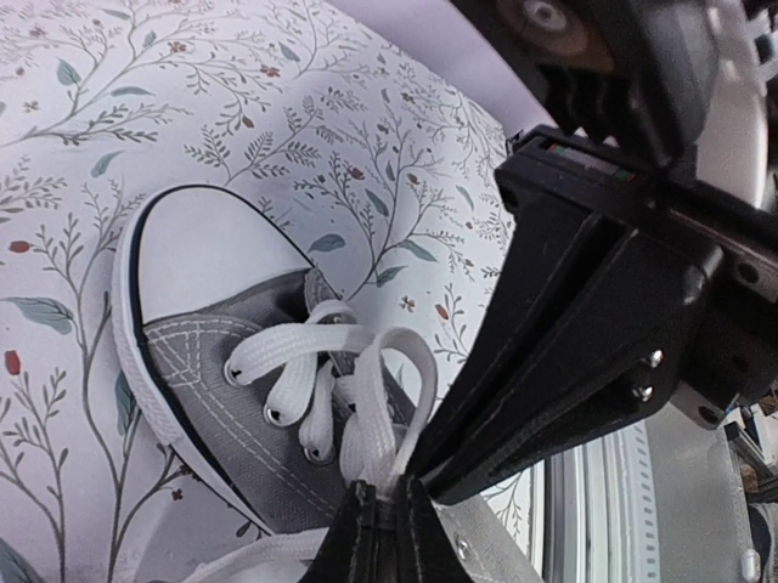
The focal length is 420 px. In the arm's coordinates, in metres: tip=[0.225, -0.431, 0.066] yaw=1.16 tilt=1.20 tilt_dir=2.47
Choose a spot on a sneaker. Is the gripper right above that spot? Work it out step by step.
Sneaker: at (227, 321)
Where the gripper would land: (387, 495)
Error right in the picture ~ -0.045 m
Error up in the picture ~ 0.045 m
Picture right, in the arm's axes = (cos(yaw), sin(yaw)) = (cos(1.16), sin(1.16)) = (0.399, 0.917)
Picture up, in the arm's axes = (-sin(yaw), cos(yaw)) = (-0.917, 0.399)
Move = error right * picture right + error up * picture up = -0.045 * (0.399, 0.917) + 0.045 * (-0.917, 0.399) = (-0.059, -0.023) m
Goal = tip + move = (0.225, -0.431) + (-0.059, -0.023) = (0.166, -0.454) m
Length of the move = sqrt((-0.059)**2 + (-0.023)**2) = 0.063 m
Lined up (within 0.02 m)? 0.063 >= 0.02, so no
